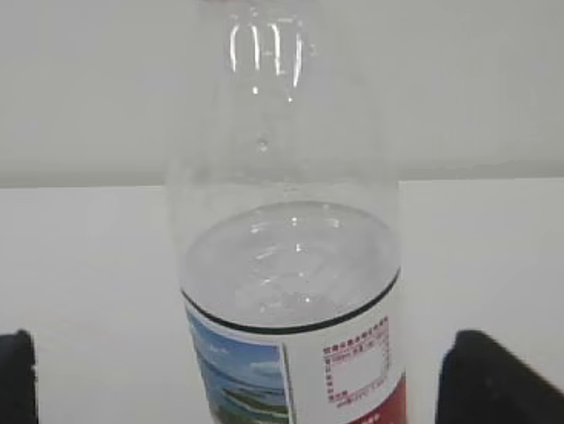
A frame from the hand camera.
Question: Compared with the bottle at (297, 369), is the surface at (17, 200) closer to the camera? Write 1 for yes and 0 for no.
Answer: 0

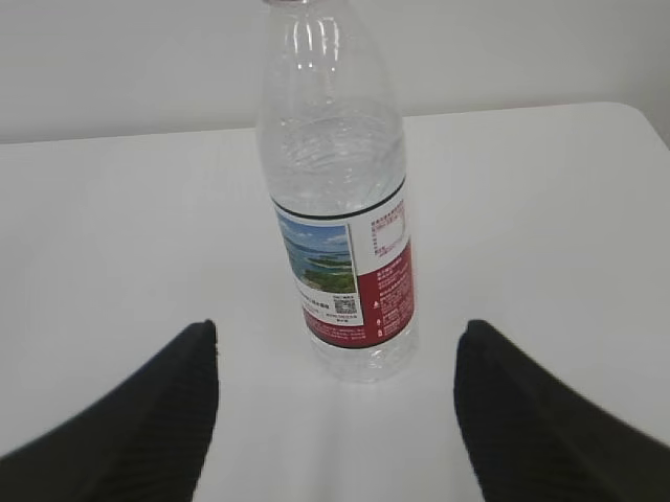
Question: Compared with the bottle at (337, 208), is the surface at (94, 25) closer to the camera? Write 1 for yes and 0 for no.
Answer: 0

